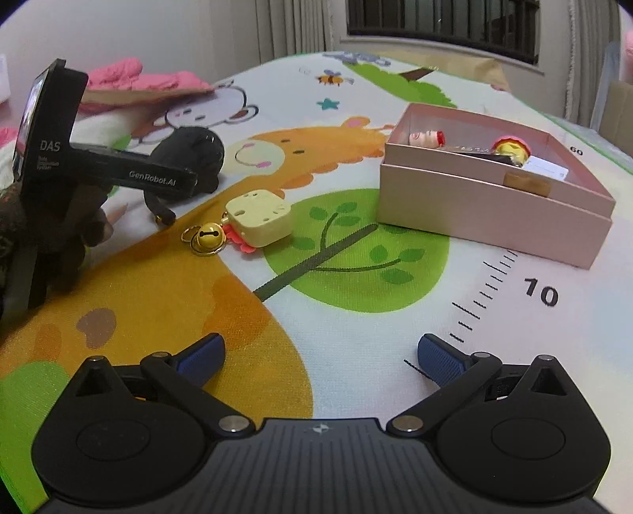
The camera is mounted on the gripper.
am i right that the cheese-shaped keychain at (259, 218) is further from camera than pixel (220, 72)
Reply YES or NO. NO.
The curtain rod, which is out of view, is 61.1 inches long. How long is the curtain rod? The curtain rod is 61.1 inches long.
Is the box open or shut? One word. Open
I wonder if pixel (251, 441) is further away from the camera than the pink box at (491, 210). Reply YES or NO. NO.
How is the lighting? Bright and fairly even
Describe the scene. A colourful sheet printed with cartoon animals and trees covers a surface in a room with a barred window. On it are a box holding a few small items and a pale yellow keychain with a bell. Another gripper labelled "DAS Gen Das" reaches in from the left, and a pair of black gripper jaws is in the foreground.
